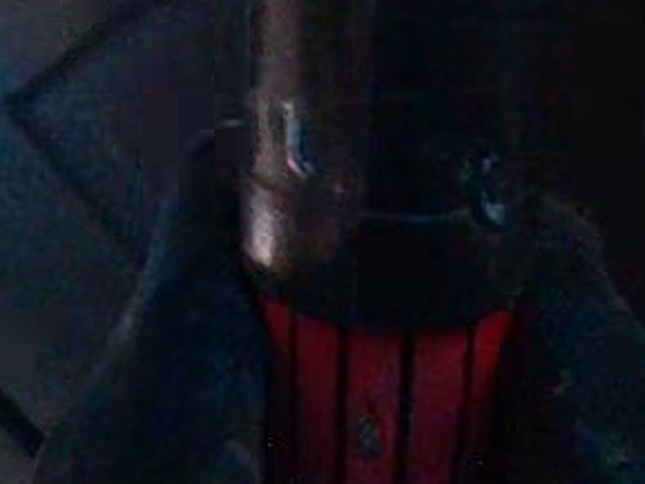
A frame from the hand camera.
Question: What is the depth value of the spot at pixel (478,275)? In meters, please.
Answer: 0.065

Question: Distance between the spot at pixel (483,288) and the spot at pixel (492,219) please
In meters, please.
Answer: 0.005

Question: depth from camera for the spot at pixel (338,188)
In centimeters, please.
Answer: 6.3

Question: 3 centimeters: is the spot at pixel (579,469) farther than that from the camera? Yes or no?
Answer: yes

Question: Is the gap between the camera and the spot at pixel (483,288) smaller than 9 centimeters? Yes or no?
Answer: yes

